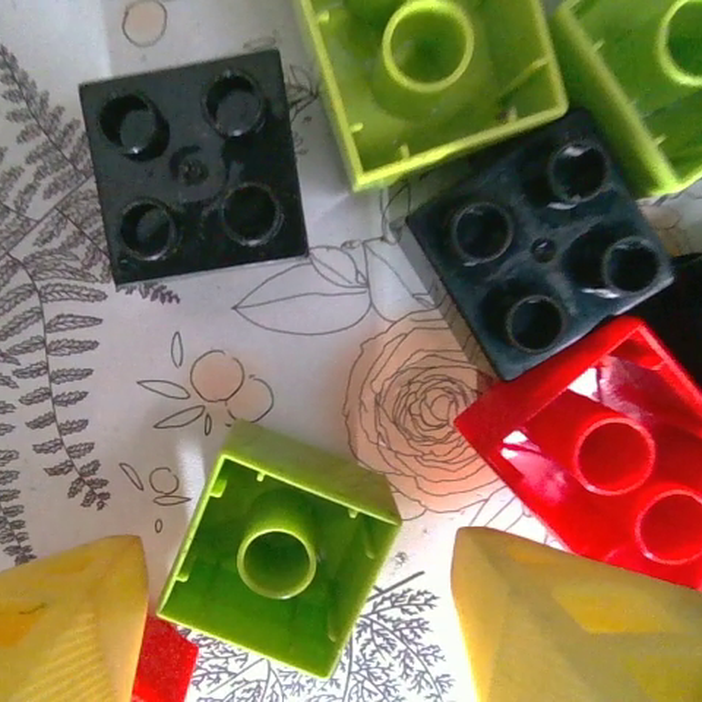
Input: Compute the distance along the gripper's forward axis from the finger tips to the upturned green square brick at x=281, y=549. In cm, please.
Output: 0.6 cm
